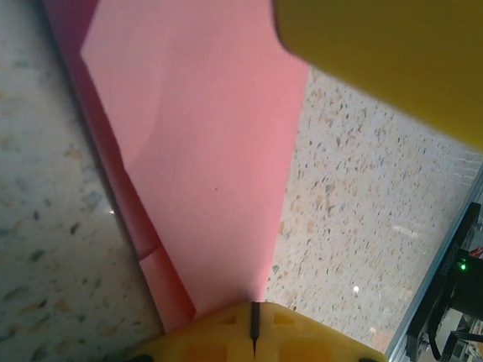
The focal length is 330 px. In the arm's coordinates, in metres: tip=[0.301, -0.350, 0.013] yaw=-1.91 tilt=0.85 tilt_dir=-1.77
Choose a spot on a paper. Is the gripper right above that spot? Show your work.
Paper: at (195, 84)
Spot straight below the gripper: (245, 315)
Error right in the image: about -0.015 m
Error up in the image: about 0.065 m
Image right, in the arm's axes = (cos(yaw), sin(yaw)) = (cos(-1.91), sin(-1.91)) = (-0.333, -0.943)
Image up, in the arm's axes = (-sin(yaw), cos(yaw)) = (0.943, -0.333)
Move = error right * image right + error up * image up = -0.015 * (-0.333, -0.943) + 0.065 * (0.943, -0.333) = (0.066, -0.008) m
New position = tip + move = (0.301, -0.350) + (0.066, -0.008) = (0.367, -0.358) m
Distance to move = sqrt(0.066^2 + (-0.008)^2) = 0.066 m
Lined up (within 0.02 m)? 0.066 >= 0.02, so no
